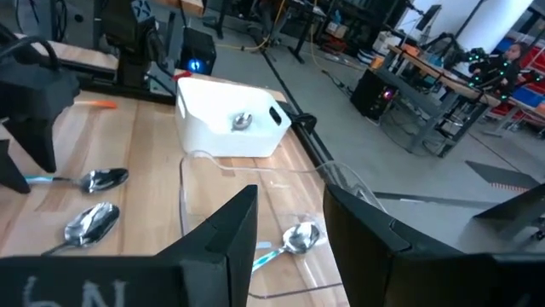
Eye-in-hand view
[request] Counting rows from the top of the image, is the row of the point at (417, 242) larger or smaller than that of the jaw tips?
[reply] Larger.
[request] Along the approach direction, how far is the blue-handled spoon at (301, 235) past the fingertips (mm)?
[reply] 225 millimetres.
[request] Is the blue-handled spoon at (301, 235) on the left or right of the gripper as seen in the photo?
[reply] Right.
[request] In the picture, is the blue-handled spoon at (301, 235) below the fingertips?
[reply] Yes.
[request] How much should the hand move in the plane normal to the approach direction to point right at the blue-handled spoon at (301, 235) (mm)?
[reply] 32 millimetres to the right, 190 millimetres down.
